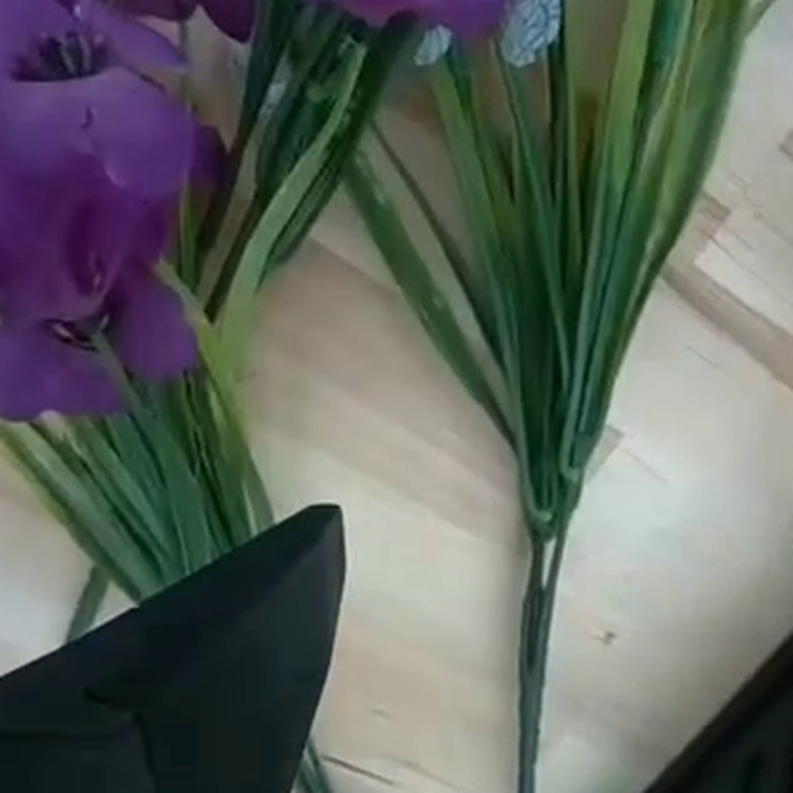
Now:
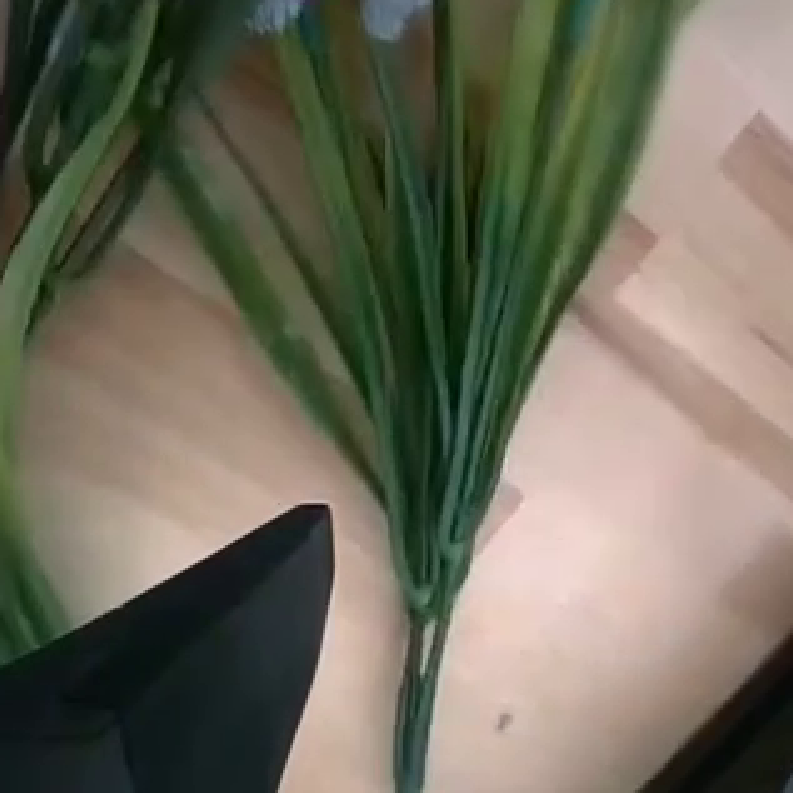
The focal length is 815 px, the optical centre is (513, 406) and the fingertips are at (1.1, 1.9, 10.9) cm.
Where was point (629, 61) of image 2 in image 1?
[705, 70]
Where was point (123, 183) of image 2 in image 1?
[319, 189]
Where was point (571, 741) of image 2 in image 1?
[666, 658]
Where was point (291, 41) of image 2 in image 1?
[440, 70]
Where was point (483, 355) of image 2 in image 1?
[594, 311]
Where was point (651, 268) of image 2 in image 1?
[726, 238]
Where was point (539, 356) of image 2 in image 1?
[637, 311]
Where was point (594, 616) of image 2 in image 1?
[684, 546]
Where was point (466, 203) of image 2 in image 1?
[579, 189]
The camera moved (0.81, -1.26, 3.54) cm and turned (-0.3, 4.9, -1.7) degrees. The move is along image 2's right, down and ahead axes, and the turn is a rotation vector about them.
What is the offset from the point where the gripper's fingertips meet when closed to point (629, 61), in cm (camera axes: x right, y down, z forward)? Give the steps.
Same point in image 1: (705, 70)
Lens distortion: small, but the point shifts too little to triangulate reliably
Depth ≈ 13.2 cm
Right of the camera = (x - centre x) * depth / focal length = (629 - 513) * 13.2 / 815 = 1.9 cm
Down from the camera = (y - centre y) * depth / focal length = (61 - 406) * 13.2 / 815 = -5.6 cm
From the fingertips = (right, down, depth) - fingertips = (1.9, -5.6, 13.2) - (1.1, 1.9, 10.9) = (0.8, -7.5, 2.3) cm
Is that point where the fingertips would close? no
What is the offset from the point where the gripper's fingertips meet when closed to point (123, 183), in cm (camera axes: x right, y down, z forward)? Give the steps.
Same point in image 1: (319, 189)
Lens distortion: small
Without the rotation = (319, 189) rotated by (0.3, -4.9, 1.7) degrees = (250, 172)
Shift in x = 250 - 123 = 127 px
Pixels from centre = 250 - 513 = -263 px
Depth = (focal length * move right - pixels from centre * move ahead) / shift = (815 * 0.81 - (-263) * 3.54) / 127 = (660.15 - (-931.02)) / 127 = 1591.17 / 127 = 12.5 cm
Right of the camera = (x - centre x) * depth / focal length = (123 - 513) * 12.5 / 815 = -6.0 cm
Down from the camera = (y - centre y) * depth / focal length = (183 - 406) * 12.5 / 815 = -3.4 cm
From the fingertips = (right, down, depth) - fingertips = (-6.0, -3.4, 12.5) - (1.1, 1.9, 10.9) = (-7.1, -5.3, 1.6) cm
Is that point where the fingertips would close? no
